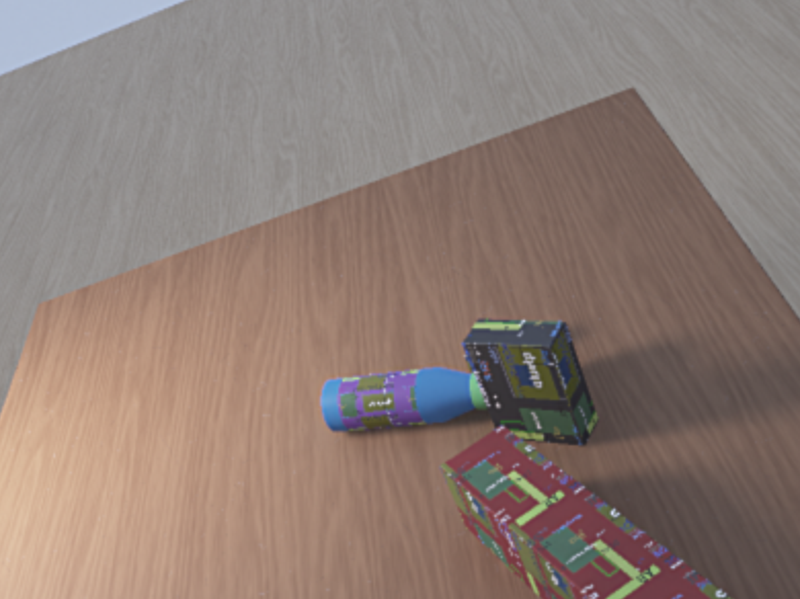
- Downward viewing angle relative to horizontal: 30°
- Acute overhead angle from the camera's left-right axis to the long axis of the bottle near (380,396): 15°
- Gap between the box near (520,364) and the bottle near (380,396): 0.9cm
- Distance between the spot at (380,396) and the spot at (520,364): 14.0cm
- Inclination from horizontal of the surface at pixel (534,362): 90°
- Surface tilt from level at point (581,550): 0°
